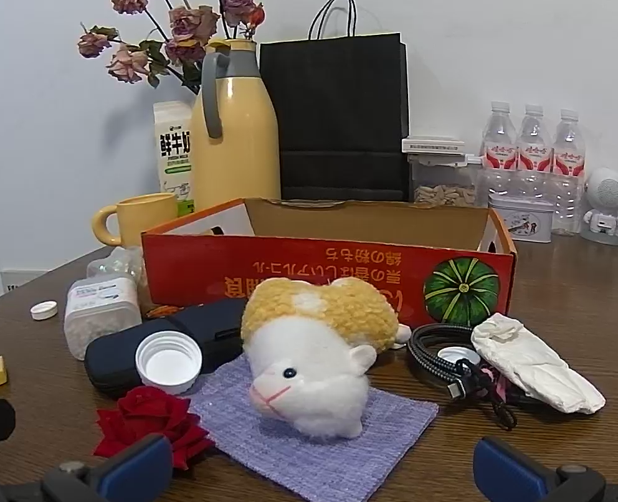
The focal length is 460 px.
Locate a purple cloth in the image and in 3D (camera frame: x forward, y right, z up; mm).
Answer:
(324, 448), at (224, 8, -102)

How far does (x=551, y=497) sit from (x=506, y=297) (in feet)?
0.94

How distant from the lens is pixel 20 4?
1.01 meters

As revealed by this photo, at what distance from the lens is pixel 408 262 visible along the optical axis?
349mm

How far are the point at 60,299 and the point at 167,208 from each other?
23.3 centimetres

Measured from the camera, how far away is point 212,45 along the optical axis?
2.086 ft

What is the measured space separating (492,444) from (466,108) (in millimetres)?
784

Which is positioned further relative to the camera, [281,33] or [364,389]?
[281,33]

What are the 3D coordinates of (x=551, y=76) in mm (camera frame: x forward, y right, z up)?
(726, 433, 338)

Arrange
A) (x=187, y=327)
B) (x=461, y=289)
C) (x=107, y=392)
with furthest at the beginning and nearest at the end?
1. (x=461, y=289)
2. (x=187, y=327)
3. (x=107, y=392)

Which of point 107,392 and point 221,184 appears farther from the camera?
point 221,184

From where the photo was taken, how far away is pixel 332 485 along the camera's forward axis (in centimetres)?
19.4

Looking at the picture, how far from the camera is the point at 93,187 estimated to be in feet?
3.54

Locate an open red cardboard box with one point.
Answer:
(324, 273)

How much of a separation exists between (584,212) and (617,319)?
0.44m

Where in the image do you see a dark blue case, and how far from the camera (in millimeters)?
(215, 327), 317 millimeters

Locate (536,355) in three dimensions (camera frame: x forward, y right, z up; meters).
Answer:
(0.271, 0.149, -0.064)

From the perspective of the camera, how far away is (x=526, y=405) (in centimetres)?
25.6

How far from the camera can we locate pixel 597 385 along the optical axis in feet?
0.89

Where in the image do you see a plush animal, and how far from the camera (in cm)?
[318,360], 22.9 cm

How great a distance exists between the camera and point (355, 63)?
2.380 ft
